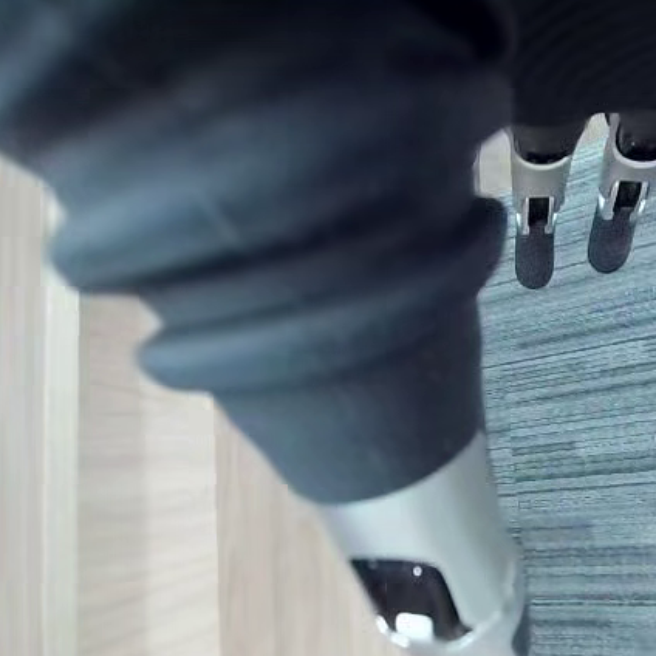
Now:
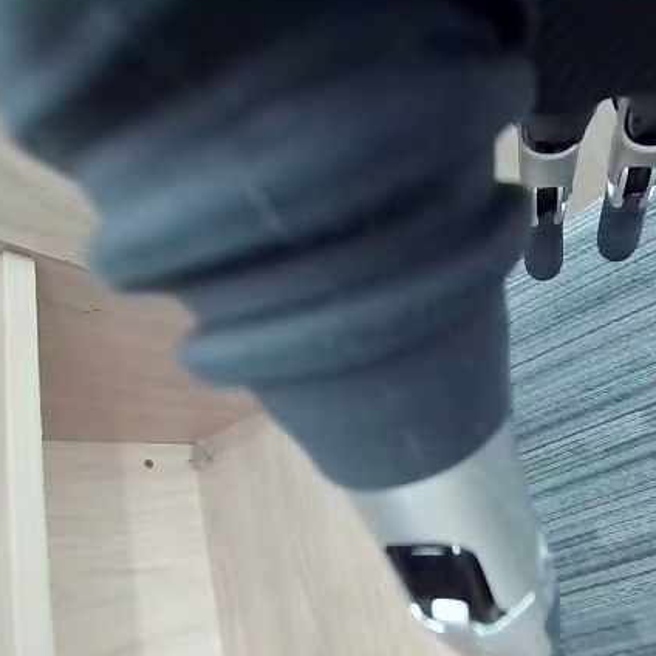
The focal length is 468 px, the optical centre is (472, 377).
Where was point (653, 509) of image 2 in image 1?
[633, 432]
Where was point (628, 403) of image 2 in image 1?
[635, 330]
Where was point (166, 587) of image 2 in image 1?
[172, 419]
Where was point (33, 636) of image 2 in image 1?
[60, 387]
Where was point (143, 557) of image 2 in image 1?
[154, 388]
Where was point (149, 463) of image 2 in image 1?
hidden
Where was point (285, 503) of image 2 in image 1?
hidden
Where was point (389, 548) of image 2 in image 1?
on the gripper
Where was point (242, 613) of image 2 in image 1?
[238, 457]
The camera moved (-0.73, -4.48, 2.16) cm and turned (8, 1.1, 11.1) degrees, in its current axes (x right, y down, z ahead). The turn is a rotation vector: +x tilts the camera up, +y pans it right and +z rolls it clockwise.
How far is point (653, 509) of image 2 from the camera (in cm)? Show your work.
Same point in image 1: (633, 432)
Lens distortion: small
With the camera's turn undone = (633, 432) rotated by (-8, -1.1, -11.1) degrees = (640, 467)
Disparity in y = 467 - 509 = -42 px
Pixels from centre = 467 - 377 = 90 px
Depth = (focal length * move down - pixels from centre * move ahead) / disparity = (468 * (-4.48) - 90 * 2.16) / (-42) = (-2096.64 - 194.4) / (-42) = -2291.04 / (-42) = 54.5 cm
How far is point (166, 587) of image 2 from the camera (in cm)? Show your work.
Same point in image 1: (172, 419)
Lens distortion: small
With the camera's turn undone = (172, 419) rotated by (-8, -1.1, -11.1) degrees = (170, 548)
Disparity in y = 548 - 587 = -39 px
Pixels from centre = 548 - 377 = 171 px
Depth = (focal length * move down - pixels from centre * move ahead) / disparity = (468 * (-4.48) - 171 * 2.16) / (-39) = (-2096.64 - 369.36) / (-39) = -2466 / (-39) = 63.2 cm
